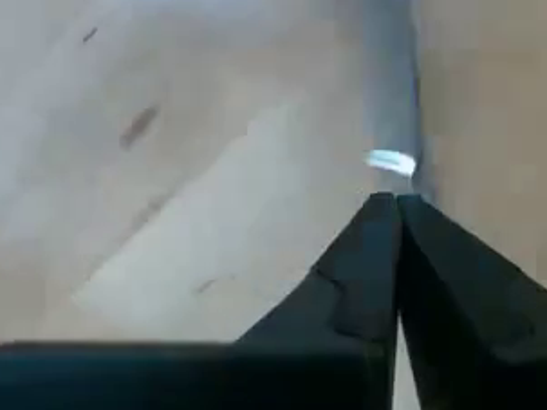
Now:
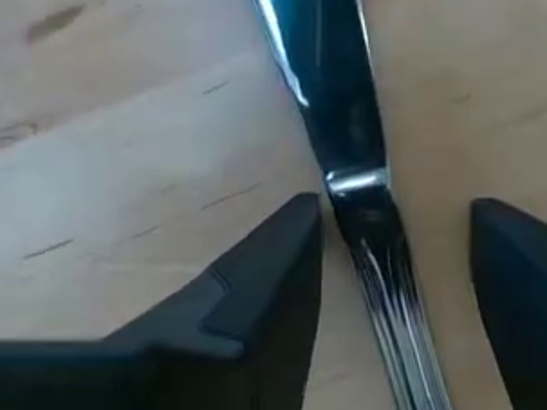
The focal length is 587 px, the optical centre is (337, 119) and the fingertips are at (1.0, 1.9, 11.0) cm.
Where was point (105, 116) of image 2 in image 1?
[203, 182]
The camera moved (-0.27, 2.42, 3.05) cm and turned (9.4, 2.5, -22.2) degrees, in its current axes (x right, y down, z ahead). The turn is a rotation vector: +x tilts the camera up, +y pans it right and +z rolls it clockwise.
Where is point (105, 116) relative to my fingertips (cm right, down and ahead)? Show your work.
Match in image 1: (203, 182)
Lens distortion: small
Without the rotation = (203, 182) rotated by (-9.4, -2.5, 22.2) degrees = (139, 218)
Disparity in y = 218 - 116 = 102 px
Pixels from centre = 218 - 119 = 99 px
Depth = (focal length * move down - pixels from centre * move ahead) / disparity = (587 * 2.42 - 99 * 3.05) / 102 = (1420.54 - 301.95) / 102 = 1118.59 / 102 = 11.0 cm
Right of the camera = (x - centre x) * depth / focal length = (105 - 337) * 11.0 / 587 = -4.3 cm
Down from the camera = (y - centre y) * depth / focal length = (116 - 119) * 11.0 / 587 = -0.1 cm
Offset = (right, down, depth) - fingertips = (-4.3, -0.1, 11.0) - (1.0, 1.9, 11.0) = (-5.3, -2.0, 0.0) cm
Between the fingers? no
